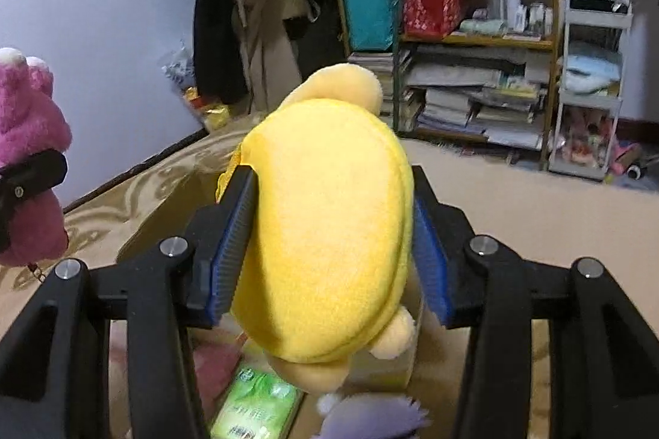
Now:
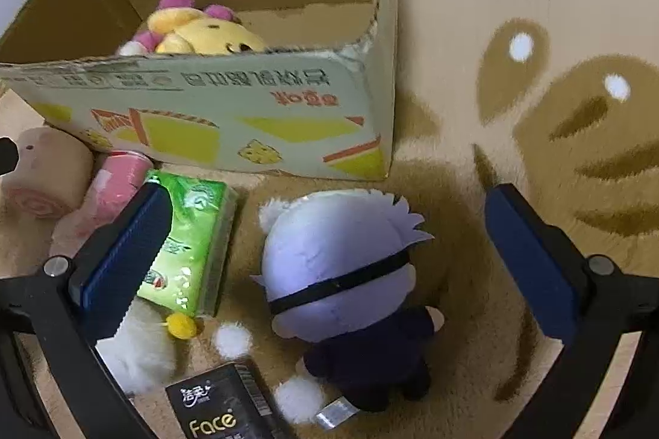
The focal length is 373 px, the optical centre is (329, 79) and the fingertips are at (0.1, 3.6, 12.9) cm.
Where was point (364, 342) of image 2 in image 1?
out of view
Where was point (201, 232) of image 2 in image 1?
[281, 410]
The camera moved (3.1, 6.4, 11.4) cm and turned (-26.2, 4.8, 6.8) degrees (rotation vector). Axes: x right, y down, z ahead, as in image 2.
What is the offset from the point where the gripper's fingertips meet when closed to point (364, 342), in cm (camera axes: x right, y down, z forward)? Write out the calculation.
Same point in image 1: out of view, so can't triangulate
Depth ≈ 11.9 cm
Right of the camera ≈ 1.4 cm
Down from the camera ≈ 10.3 cm
From the fingertips = (right, down, depth) − fingertips = (1.4, 10.3, 11.9) − (0.1, 3.6, 12.9) = (1.3, 6.7, -1.0) cm
Would the fingertips close on that exact spot? no
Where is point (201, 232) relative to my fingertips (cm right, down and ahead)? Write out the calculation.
Same point in image 1: (281, 410)
Lens distortion: too large to triangulate
Depth ≈ 16.5 cm
Right of the camera ≈ -6.3 cm
Down from the camera ≈ 7.5 cm
From the fingertips = (right, down, depth) − fingertips = (-6.3, 7.5, 16.5) − (0.1, 3.6, 12.9) = (-6.4, 3.9, 3.6) cm
Would the fingertips close on that exact spot? no
